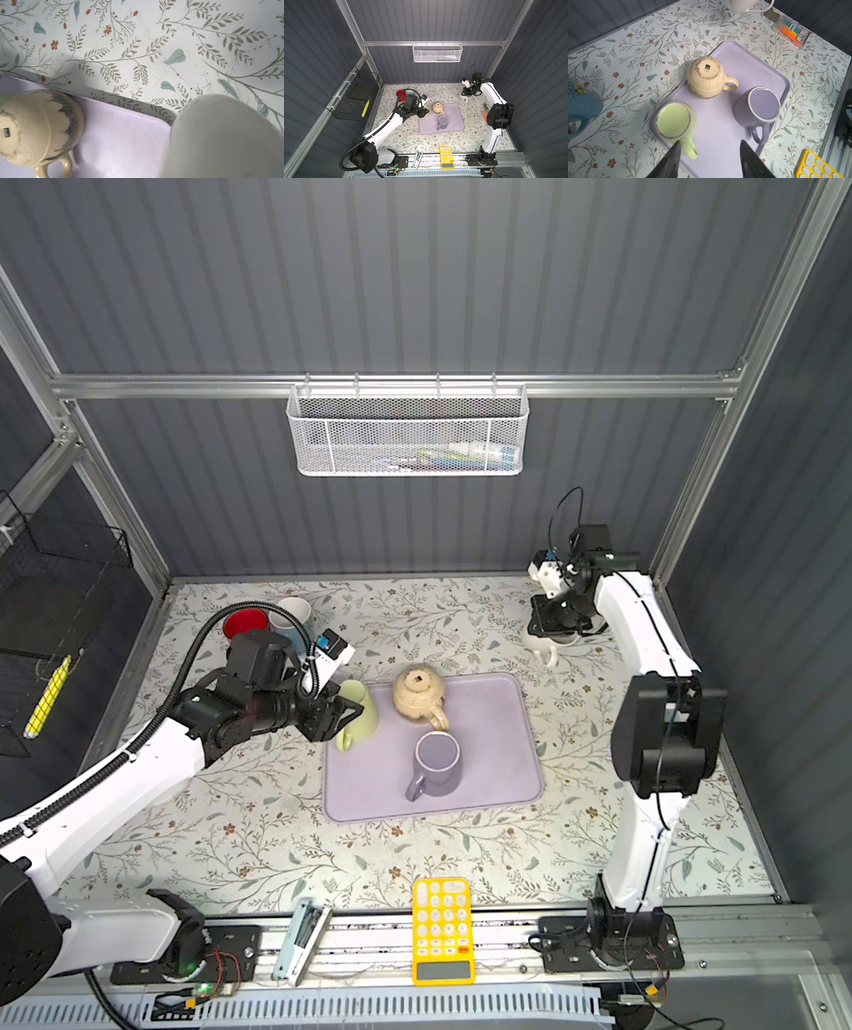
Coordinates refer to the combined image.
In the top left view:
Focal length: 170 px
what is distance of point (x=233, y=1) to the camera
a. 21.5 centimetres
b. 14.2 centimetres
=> a. 21.5 centimetres
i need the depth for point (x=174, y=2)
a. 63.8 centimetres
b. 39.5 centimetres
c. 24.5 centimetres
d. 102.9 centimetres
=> c. 24.5 centimetres
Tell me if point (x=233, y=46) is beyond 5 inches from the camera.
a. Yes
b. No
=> a. Yes
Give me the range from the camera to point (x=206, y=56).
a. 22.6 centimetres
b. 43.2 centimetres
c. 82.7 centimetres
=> a. 22.6 centimetres
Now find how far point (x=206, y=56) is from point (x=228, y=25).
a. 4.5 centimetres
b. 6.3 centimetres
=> a. 4.5 centimetres
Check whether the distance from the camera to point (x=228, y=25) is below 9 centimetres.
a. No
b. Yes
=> a. No
